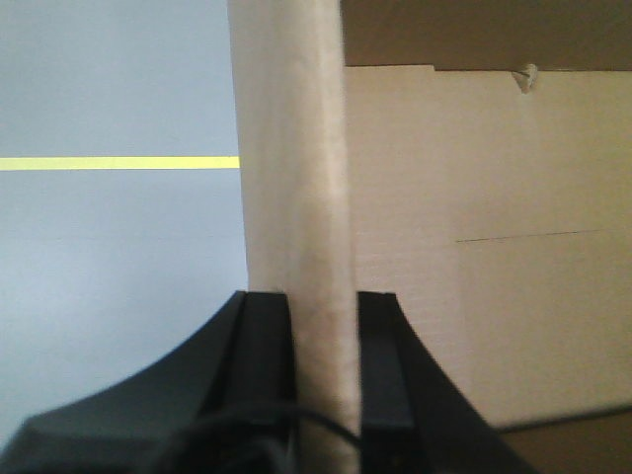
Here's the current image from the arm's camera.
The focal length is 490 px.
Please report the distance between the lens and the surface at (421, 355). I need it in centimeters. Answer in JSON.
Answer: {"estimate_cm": 8.7}
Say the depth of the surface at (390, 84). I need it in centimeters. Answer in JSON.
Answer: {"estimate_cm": 34.4}
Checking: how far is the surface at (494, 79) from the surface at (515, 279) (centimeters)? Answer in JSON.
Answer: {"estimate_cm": 15.0}
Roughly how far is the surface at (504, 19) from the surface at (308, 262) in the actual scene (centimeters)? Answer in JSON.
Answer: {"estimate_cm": 26.3}
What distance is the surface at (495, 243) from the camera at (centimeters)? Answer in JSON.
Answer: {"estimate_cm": 34.2}
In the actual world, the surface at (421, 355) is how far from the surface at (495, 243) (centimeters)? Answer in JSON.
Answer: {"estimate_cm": 27.9}
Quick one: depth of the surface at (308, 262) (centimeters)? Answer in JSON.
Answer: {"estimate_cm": 9.0}
